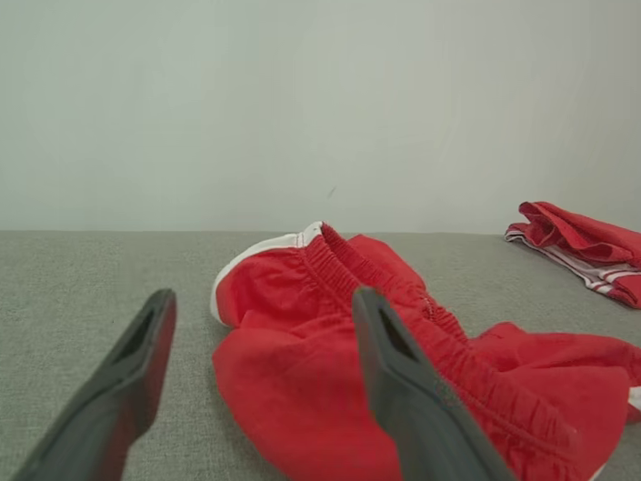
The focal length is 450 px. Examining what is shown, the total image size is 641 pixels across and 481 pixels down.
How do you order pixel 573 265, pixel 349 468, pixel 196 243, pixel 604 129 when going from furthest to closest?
1. pixel 604 129
2. pixel 573 265
3. pixel 196 243
4. pixel 349 468

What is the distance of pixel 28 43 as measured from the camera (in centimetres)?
44.6

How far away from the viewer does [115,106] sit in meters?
0.500

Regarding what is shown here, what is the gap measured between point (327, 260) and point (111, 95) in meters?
0.398

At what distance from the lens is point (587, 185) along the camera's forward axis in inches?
30.44

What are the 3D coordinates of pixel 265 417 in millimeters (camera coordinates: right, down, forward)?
(-23, 74, 181)

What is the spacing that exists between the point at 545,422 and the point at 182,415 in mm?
154

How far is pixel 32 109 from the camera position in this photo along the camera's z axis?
47.0 cm

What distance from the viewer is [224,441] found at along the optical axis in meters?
0.201

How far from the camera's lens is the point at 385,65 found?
1.934 feet

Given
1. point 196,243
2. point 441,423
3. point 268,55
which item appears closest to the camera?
point 441,423

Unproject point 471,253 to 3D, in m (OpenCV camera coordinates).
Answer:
(0.150, 0.013, 0.474)

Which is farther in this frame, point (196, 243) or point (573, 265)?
point (573, 265)

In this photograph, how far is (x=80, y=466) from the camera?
5.9 centimetres

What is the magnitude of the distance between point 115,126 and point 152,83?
2.69 inches

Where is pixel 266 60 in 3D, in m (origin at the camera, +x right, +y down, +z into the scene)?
(-0.066, -0.217, 0.538)

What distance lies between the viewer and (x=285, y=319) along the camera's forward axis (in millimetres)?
238

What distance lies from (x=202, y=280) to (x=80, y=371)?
0.390ft

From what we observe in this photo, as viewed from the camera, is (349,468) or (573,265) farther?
(573,265)

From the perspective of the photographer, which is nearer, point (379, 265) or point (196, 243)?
point (379, 265)

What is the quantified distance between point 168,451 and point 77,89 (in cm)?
44.7

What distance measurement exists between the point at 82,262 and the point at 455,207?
0.551 meters

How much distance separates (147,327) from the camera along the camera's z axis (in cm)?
9.0
